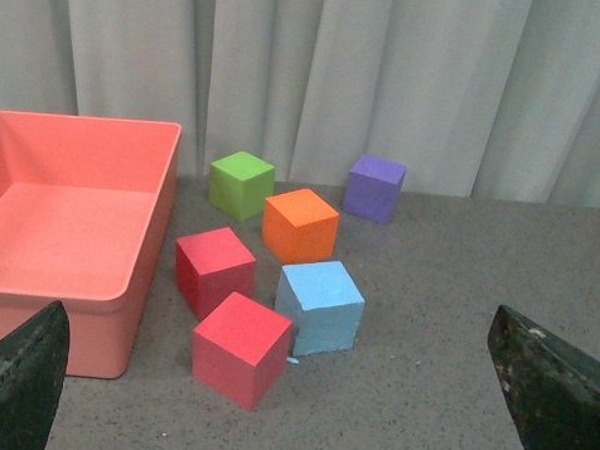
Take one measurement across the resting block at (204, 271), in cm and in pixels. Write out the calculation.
Physical span ≈ 8.0 cm
Edges: (178, 284), (248, 252)
Apparent span = √((248 − 178)² + (284 − 252)²) = 77 px
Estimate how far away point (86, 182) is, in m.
0.69
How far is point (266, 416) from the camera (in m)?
0.41
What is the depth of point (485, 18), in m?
0.59
